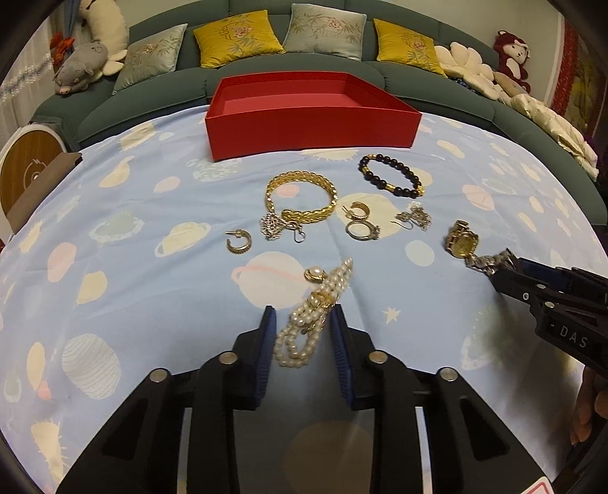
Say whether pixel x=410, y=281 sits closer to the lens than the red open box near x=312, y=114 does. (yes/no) Yes.
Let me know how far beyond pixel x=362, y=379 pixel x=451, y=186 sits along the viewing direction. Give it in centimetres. 14.2 cm.
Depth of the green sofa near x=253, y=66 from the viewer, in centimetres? 70.2 cm.
